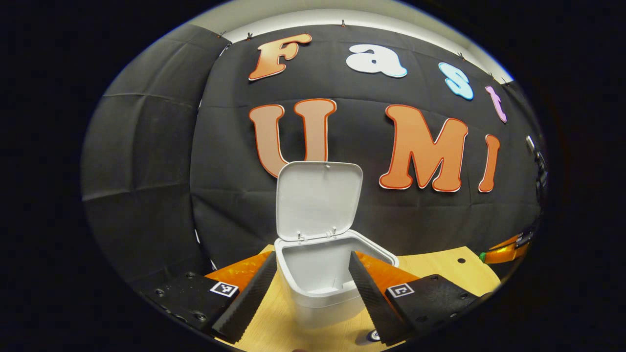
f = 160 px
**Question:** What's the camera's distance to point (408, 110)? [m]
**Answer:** 0.430

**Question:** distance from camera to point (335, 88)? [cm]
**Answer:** 47.2

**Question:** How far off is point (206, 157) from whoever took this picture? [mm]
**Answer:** 591

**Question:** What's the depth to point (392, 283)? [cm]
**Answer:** 7.3

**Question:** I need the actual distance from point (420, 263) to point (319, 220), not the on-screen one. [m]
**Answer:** 0.607

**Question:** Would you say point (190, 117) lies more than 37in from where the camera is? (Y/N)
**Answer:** N

